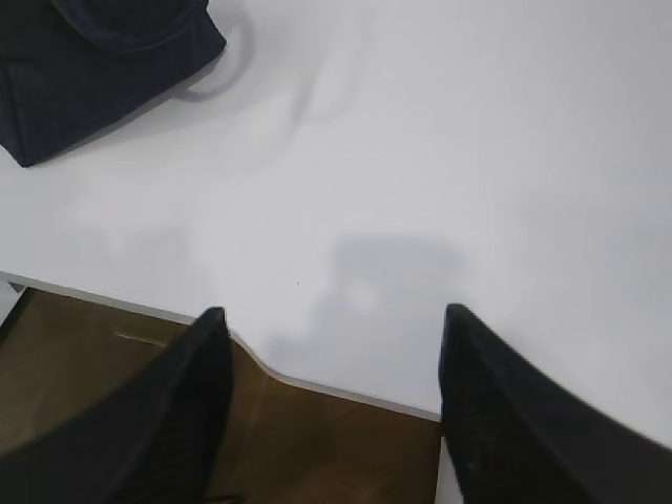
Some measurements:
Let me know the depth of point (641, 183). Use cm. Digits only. 48.3
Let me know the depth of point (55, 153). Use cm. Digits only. 45.2
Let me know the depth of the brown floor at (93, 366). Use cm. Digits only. 106.3
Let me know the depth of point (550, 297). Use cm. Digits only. 41.2
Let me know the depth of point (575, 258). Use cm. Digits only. 43.3
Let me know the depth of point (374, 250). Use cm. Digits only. 42.7
